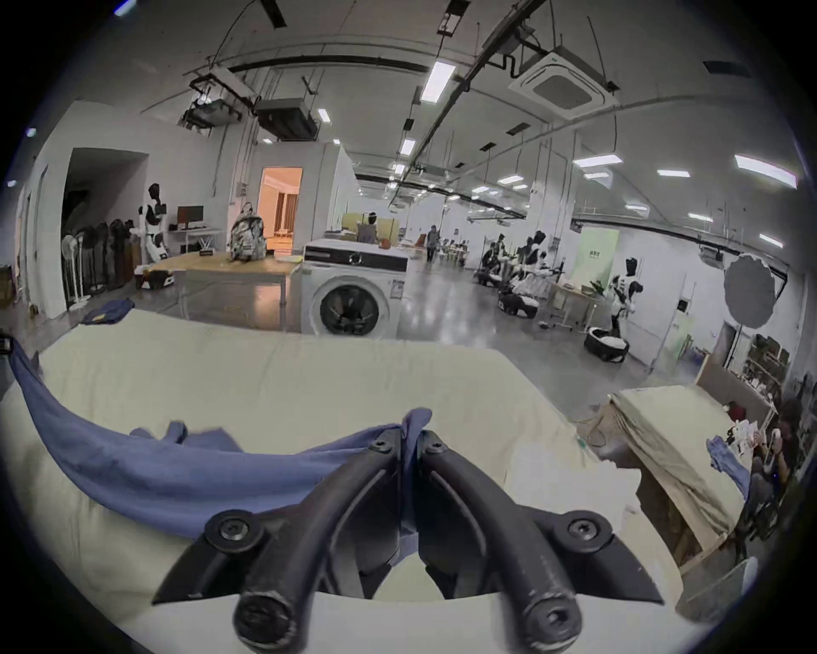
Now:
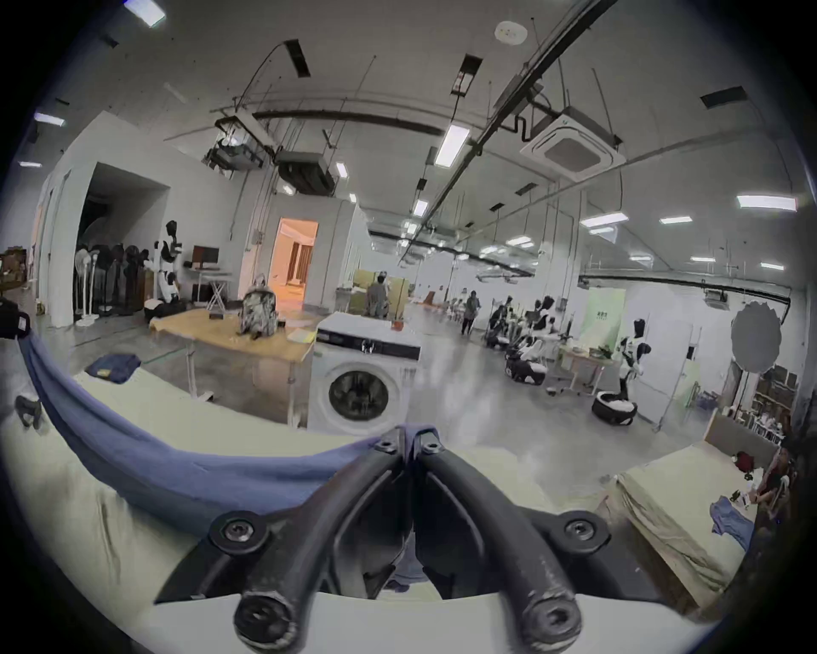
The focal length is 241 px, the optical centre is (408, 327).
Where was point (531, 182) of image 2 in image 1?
[523, 121]
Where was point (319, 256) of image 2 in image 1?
[305, 202]
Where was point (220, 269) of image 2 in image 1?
[206, 226]
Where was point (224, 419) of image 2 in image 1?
[216, 331]
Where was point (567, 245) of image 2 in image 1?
[560, 185]
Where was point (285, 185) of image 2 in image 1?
[266, 134]
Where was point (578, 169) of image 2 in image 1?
[568, 106]
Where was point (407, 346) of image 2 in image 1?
[395, 258]
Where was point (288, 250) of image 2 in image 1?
[274, 201]
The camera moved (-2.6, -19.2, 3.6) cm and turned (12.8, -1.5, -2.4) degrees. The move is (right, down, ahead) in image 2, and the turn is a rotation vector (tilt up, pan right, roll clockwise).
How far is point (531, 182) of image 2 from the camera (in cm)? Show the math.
In image 1: (523, 121)
Lens distortion: too large to triangulate
Depth ≈ 581.6 cm
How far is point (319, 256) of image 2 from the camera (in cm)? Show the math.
In image 1: (305, 202)
Lens distortion: too large to triangulate
Depth ≈ 578.0 cm
